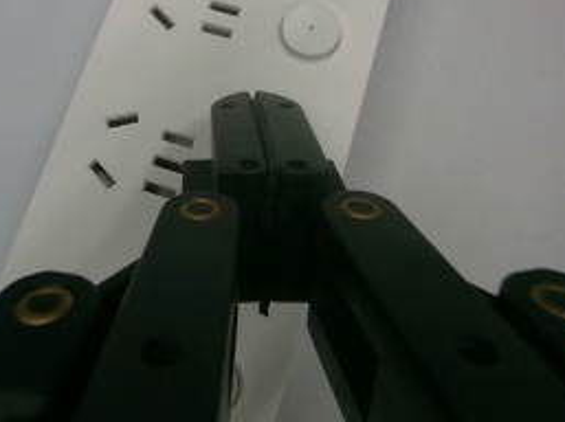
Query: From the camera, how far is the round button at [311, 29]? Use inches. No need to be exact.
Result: 5 inches
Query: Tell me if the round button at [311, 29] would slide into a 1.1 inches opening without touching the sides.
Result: yes
